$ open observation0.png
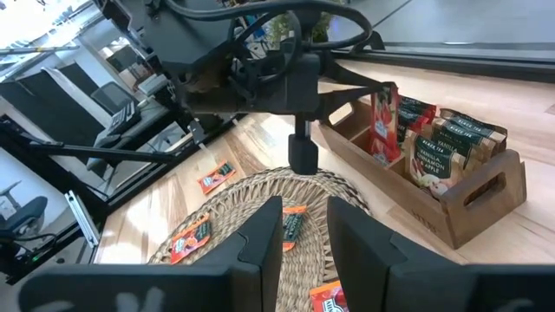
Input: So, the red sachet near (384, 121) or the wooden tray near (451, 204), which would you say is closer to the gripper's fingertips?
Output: the wooden tray
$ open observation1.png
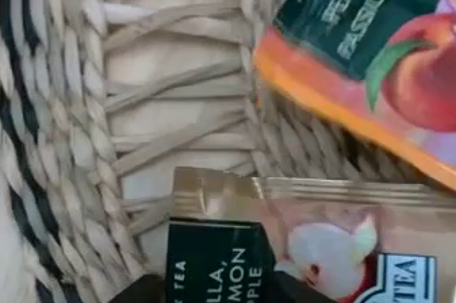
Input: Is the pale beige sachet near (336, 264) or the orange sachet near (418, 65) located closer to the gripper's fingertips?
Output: the pale beige sachet
